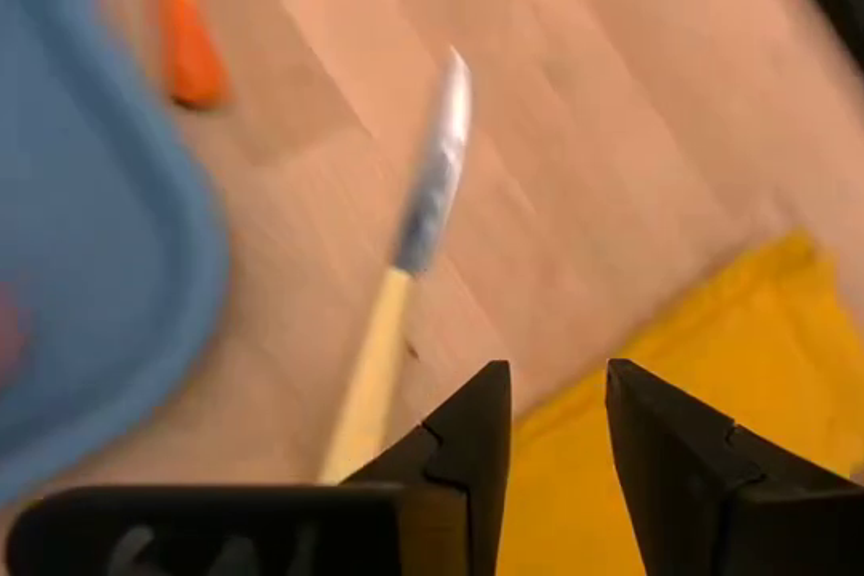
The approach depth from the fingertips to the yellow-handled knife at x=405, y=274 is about 106 mm.
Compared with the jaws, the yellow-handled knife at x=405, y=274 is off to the left.
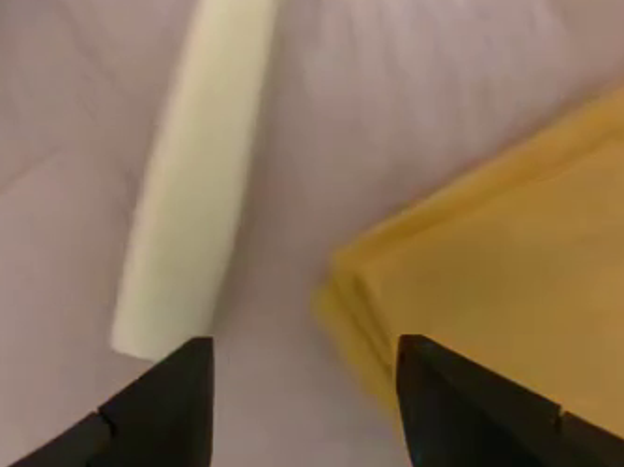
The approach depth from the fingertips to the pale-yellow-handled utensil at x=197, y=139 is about 21 mm.
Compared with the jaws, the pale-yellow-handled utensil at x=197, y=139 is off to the left.
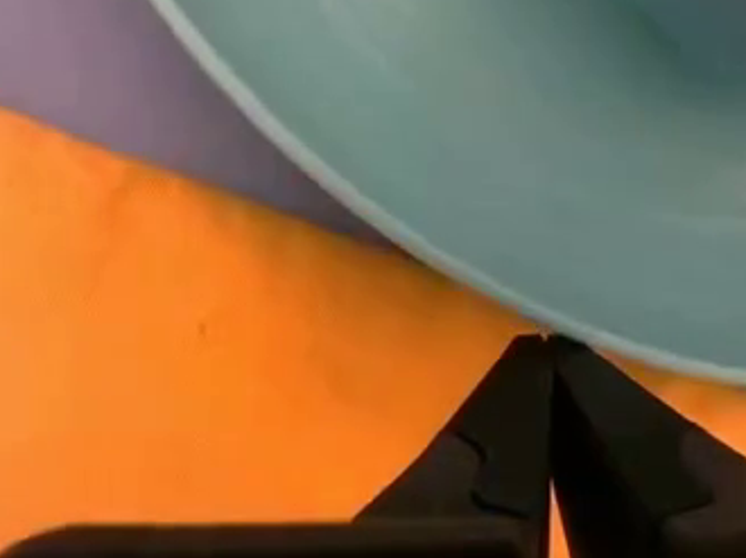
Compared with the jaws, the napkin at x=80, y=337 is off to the left.
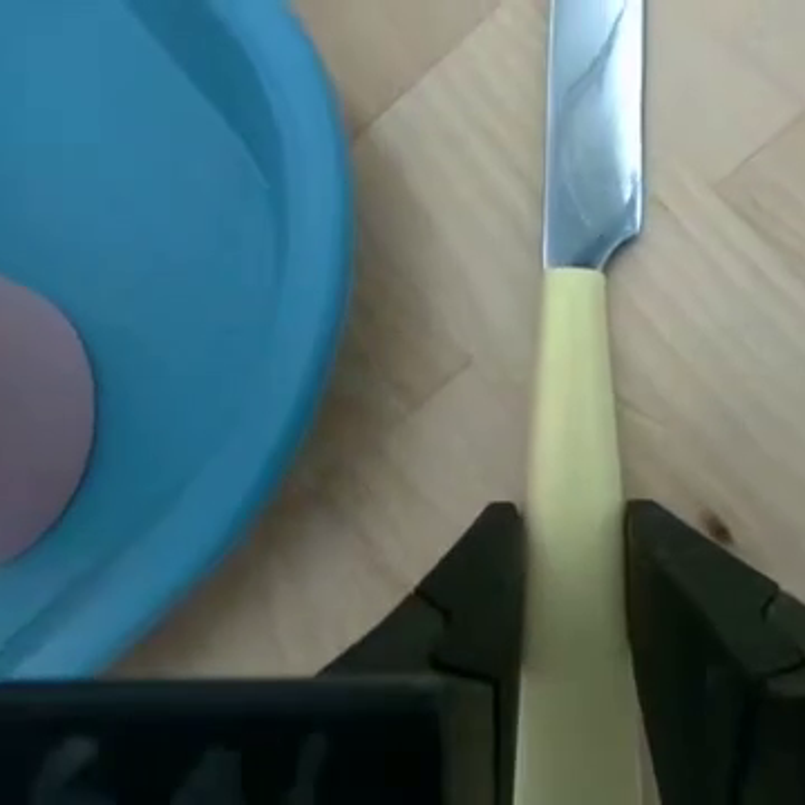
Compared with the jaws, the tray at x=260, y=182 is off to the left.
